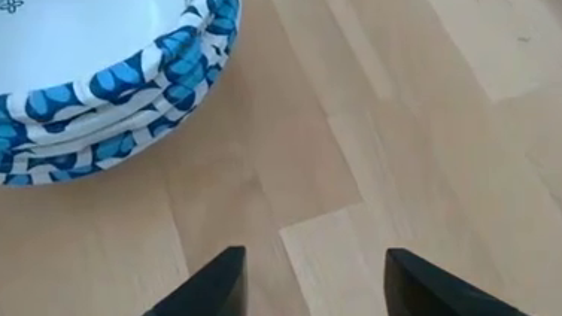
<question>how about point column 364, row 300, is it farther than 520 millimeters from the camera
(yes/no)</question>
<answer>No.</answer>
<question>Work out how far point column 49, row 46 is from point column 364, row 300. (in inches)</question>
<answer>Roughly 7.7 inches in a straight line.</answer>
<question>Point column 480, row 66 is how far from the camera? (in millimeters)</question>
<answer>It's roughly 271 millimeters from the lens.</answer>
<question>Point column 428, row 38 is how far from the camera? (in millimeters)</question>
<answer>Roughly 280 millimeters from the viewpoint.</answer>
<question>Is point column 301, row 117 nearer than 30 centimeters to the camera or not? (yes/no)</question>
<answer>Yes.</answer>
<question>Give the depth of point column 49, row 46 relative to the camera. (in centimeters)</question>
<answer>It's about 24.2 centimeters away.</answer>
